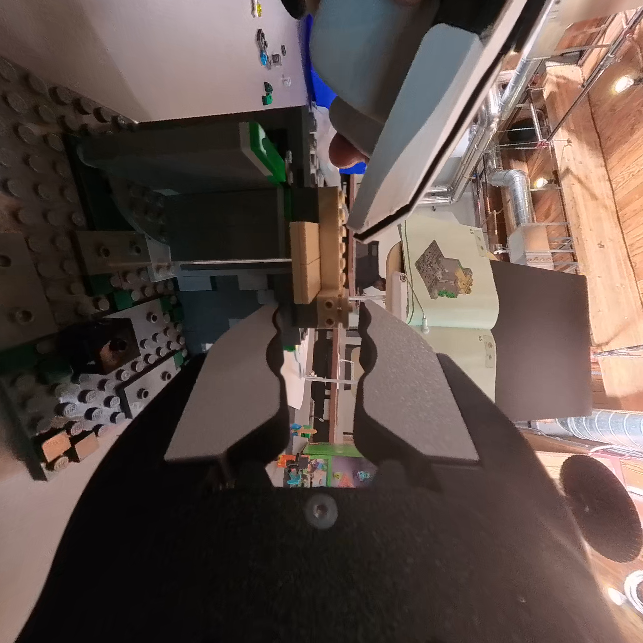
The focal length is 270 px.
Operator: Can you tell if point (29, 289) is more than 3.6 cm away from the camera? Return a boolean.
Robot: True
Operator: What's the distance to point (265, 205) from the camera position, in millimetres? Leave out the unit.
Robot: 119
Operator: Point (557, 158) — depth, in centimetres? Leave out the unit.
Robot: 315.6
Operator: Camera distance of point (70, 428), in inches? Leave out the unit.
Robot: 4.0
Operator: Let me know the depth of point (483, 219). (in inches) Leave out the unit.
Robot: 174.7
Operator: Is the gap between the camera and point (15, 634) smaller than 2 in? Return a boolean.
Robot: False
